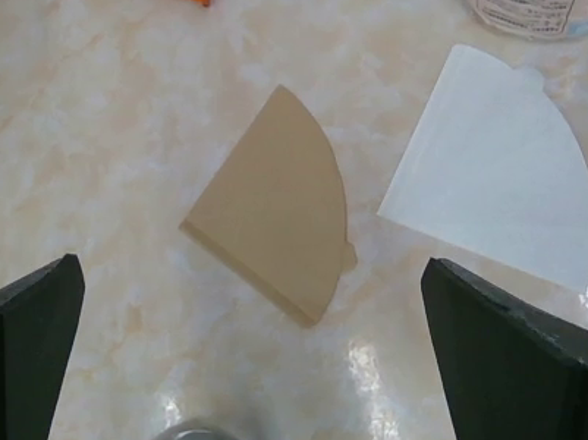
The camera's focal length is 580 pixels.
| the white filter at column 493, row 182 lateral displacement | Right: 13.4 cm. |
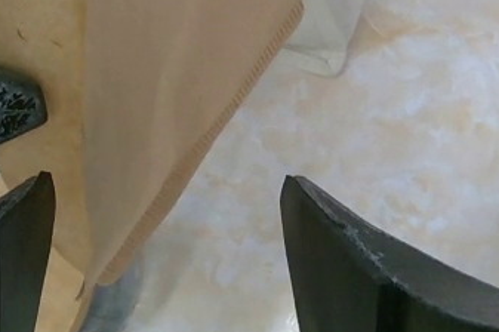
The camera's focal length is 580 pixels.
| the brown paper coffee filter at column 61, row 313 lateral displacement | Left: 6.2 cm. |
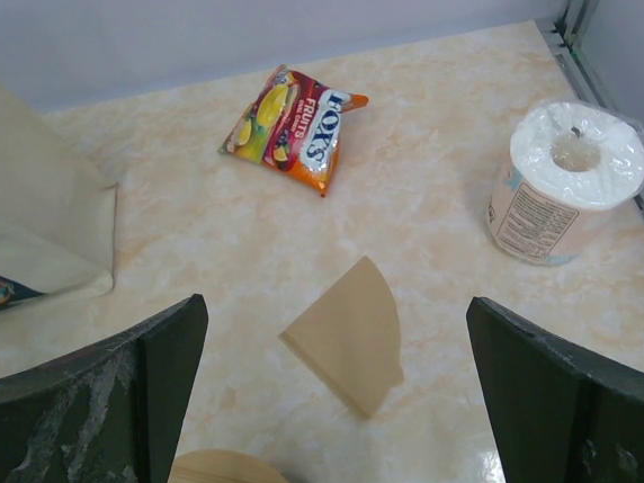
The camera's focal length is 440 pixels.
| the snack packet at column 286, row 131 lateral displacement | Left: 6.3 cm. |
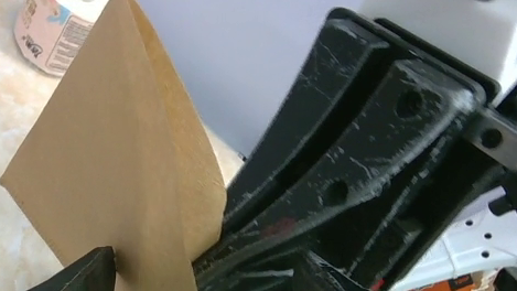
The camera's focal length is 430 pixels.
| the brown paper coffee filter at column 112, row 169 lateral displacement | Left: 3.0 cm. |
